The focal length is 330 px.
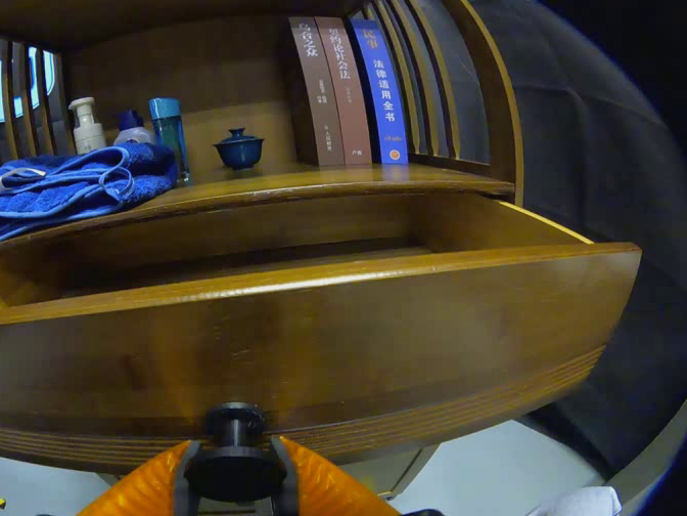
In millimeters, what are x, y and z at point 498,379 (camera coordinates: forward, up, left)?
(155, -66, -88)

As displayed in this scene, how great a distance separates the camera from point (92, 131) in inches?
13.33

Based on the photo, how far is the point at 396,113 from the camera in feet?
1.34

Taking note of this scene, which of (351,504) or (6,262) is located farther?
(6,262)

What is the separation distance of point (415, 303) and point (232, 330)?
6.8cm

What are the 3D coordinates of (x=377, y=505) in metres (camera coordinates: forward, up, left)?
(0.075, -0.081, -0.018)

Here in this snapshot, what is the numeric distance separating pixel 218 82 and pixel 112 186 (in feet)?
1.30

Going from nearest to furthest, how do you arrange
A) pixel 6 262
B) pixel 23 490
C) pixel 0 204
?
pixel 0 204 → pixel 6 262 → pixel 23 490

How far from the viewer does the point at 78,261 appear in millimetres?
319

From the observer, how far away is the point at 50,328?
86 mm

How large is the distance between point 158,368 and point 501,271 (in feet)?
0.47

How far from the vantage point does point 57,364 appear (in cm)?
9.0

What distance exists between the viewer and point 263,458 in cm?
8.7

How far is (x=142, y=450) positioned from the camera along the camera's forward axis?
0.11 meters

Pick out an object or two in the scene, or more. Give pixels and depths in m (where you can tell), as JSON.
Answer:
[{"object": "brown wooden drawer", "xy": [250, 337], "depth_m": 0.109}, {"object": "small blue lidded cup", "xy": [239, 147], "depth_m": 0.423}, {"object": "black round knob", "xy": [235, 453]}, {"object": "white pump bottle", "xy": [87, 126], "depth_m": 0.332}, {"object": "folded blue towel", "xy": [72, 187], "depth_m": 0.196}, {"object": "countertop", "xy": [292, 183], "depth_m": 0.256}]

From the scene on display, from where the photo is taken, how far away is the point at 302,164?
0.46 meters

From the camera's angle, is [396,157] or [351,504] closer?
[351,504]

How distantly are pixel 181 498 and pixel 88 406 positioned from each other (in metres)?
0.07
